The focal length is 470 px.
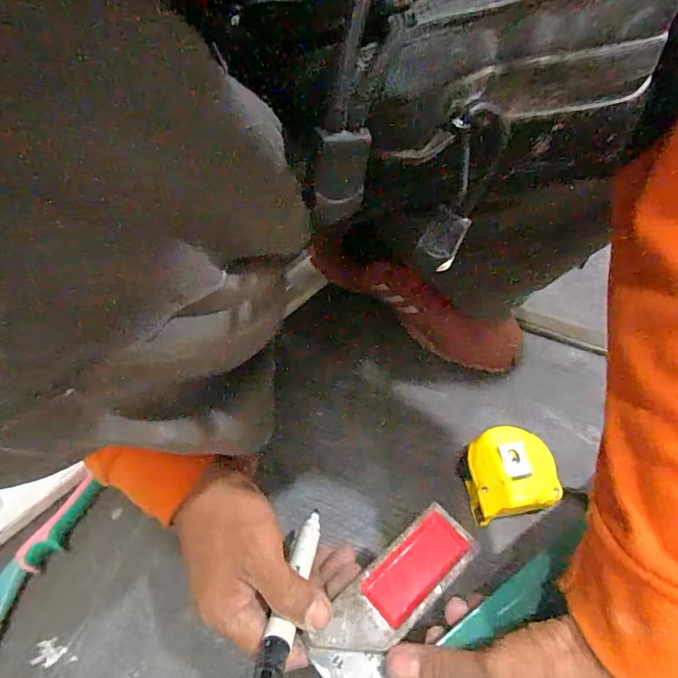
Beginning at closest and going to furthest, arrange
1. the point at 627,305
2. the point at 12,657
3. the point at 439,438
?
the point at 627,305 < the point at 12,657 < the point at 439,438

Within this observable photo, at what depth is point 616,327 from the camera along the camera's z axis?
0.245 metres

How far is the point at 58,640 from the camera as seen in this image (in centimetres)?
37.4

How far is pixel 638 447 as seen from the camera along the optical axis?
0.731 feet

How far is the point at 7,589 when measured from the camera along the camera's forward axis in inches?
15.17

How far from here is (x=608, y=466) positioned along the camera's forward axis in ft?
0.786

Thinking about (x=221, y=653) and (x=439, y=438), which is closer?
(x=221, y=653)

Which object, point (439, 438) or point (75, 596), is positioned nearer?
point (75, 596)

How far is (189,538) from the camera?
0.930 ft

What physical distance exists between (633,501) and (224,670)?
0.325 meters

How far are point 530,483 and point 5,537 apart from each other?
46.9cm

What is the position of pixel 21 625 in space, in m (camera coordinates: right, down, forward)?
(-0.257, 0.231, 0.381)

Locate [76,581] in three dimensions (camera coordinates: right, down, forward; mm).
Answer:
(-223, 206, 400)

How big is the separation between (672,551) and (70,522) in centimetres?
44.8

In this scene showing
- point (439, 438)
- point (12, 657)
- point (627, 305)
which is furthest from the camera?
point (439, 438)

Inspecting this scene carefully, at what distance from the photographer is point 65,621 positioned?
1.256 feet

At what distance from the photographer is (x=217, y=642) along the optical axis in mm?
376

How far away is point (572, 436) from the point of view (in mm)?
492

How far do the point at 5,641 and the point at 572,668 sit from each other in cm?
41.3

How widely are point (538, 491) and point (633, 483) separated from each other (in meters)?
0.205

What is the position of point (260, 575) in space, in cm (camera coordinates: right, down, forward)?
(-4.5, 13.4, 26.8)

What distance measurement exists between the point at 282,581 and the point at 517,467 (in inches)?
9.84

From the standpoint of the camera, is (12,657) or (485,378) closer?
(12,657)
